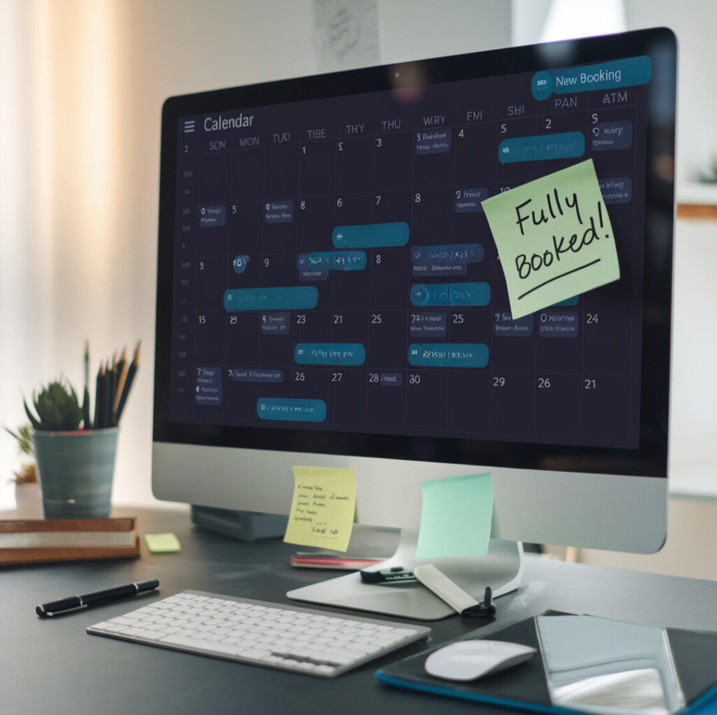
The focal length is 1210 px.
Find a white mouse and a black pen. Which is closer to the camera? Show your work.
White mouse: at (474, 658), depth ≈ 90.7 cm
Black pen: at (94, 598), depth ≈ 111.3 cm
Comparison: 90.7 < 111.3
Answer: white mouse
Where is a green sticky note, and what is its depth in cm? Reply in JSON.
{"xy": [553, 238], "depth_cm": 110.0}
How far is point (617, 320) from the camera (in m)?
1.07
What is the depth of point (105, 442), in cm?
142.2
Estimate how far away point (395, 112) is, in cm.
118.5
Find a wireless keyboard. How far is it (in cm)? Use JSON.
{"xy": [262, 634], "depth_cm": 100.1}
